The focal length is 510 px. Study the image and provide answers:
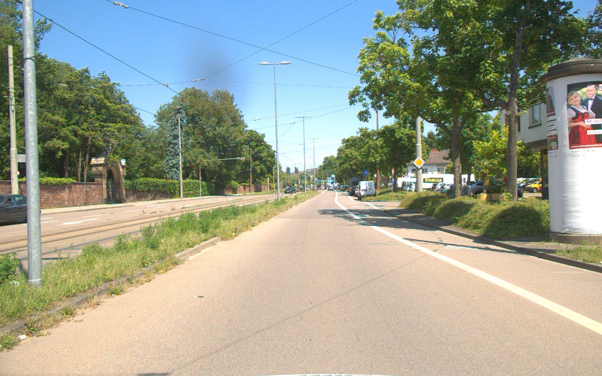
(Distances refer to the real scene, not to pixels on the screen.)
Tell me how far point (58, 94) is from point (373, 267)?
144 ft

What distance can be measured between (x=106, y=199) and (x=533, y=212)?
41.4 m

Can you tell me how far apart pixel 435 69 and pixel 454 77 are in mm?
1057

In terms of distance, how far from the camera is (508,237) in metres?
13.4

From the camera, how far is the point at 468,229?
16055 mm

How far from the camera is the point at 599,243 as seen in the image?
10.3 m

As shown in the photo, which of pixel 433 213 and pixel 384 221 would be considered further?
pixel 433 213

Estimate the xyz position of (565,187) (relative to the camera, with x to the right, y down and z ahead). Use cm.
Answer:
(624, -2, 1198)

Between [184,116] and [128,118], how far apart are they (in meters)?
29.0

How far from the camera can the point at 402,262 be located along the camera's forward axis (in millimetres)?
10325

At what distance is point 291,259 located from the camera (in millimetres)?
10620

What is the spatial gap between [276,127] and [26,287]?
104ft

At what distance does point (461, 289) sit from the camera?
763cm

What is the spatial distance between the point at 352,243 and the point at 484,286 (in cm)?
602

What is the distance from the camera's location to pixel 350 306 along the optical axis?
6593mm

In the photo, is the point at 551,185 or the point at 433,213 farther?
the point at 433,213

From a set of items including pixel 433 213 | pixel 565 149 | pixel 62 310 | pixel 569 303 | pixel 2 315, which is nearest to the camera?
pixel 2 315

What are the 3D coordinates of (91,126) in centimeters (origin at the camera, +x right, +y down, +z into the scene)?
(-1940, -545, 4747)

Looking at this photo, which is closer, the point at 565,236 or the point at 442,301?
the point at 442,301

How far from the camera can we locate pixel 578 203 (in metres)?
11.8

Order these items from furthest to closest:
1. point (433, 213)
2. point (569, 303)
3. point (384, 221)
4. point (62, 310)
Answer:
point (433, 213) > point (384, 221) > point (569, 303) > point (62, 310)

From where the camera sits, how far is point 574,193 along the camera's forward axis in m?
11.8

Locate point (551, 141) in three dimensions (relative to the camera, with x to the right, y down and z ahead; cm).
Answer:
(610, -107, 1235)
